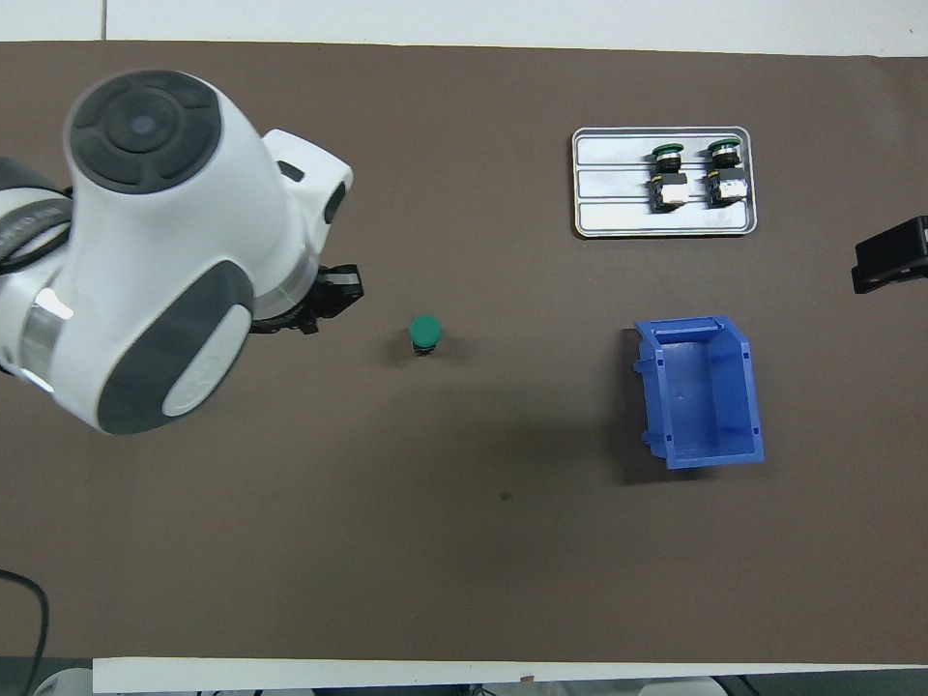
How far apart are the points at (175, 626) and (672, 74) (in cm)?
96.1
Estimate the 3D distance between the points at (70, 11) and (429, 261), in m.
0.590
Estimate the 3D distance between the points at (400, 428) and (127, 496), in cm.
35.6
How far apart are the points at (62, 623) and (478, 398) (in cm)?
58.4
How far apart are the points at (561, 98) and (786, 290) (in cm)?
38.7
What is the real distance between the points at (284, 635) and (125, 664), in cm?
19.9
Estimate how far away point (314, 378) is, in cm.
84.7
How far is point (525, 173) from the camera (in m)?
0.878
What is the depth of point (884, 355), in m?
0.851
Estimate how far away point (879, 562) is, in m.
0.836
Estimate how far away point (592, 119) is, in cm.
88.6
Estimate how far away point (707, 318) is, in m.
0.843
